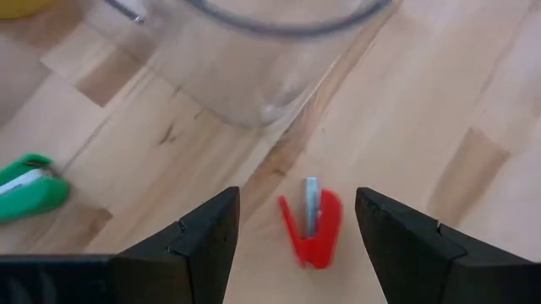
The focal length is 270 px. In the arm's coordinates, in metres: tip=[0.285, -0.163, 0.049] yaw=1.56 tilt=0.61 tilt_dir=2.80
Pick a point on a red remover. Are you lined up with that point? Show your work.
Red remover: at (312, 228)
Going straight down, the gripper lands at: (268, 207)
Gap right in the picture ~ 0.024 m
Gap up in the picture ~ -0.013 m
Picture right, in the arm's axes = (cos(yaw), sin(yaw)) = (cos(1.56), sin(1.56)) = (0.011, 1.000)
Picture up, in the arm's axes = (-sin(yaw), cos(yaw)) = (-1.000, 0.011)
Move = gap right * picture right + gap up * picture up = 0.024 * (0.011, 1.000) + (-0.013) * (-1.000, 0.011) = (0.013, 0.024) m
New position = tip + move = (0.285, -0.163) + (0.013, 0.024) = (0.298, -0.139) m
Length of the move = sqrt(0.013**2 + 0.024**2) = 0.027 m
Lined up (within 0.02 m)? 0.027 >= 0.02, so no
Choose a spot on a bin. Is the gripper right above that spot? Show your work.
Bin: at (253, 68)
Going straight down, the gripper lands at: (268, 207)
Gap right in the picture ~ -0.010 m
Gap up in the picture ~ 0.090 m
Picture right, in the arm's axes = (cos(yaw), sin(yaw)) = (cos(1.56), sin(1.56)) = (0.011, 1.000)
Picture up, in the arm's axes = (-sin(yaw), cos(yaw)) = (-1.000, 0.011)
Move = gap right * picture right + gap up * picture up = -0.010 * (0.011, 1.000) + 0.090 * (-1.000, 0.011) = (-0.090, -0.009) m
New position = tip + move = (0.285, -0.163) + (-0.090, -0.009) = (0.195, -0.172) m
Length of the move = sqrt((-0.090)**2 + (-0.009)**2) = 0.090 m
Lined up (within 0.02 m)? 0.090 >= 0.02, so no
